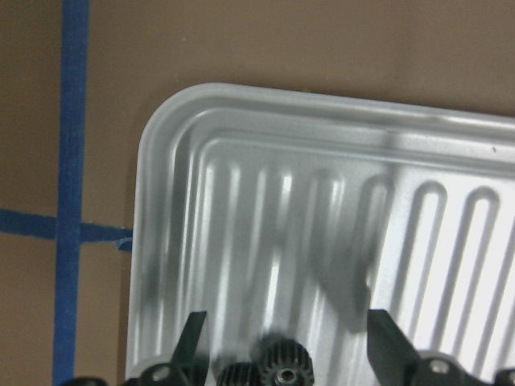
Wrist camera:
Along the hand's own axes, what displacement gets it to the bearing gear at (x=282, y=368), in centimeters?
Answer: 0.3 cm left; 1.1 cm down; 1.2 cm back
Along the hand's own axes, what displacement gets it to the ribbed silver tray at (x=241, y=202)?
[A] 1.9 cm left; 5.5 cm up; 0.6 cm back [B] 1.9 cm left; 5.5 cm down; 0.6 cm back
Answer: [A] 1.9 cm left; 5.5 cm up; 0.6 cm back
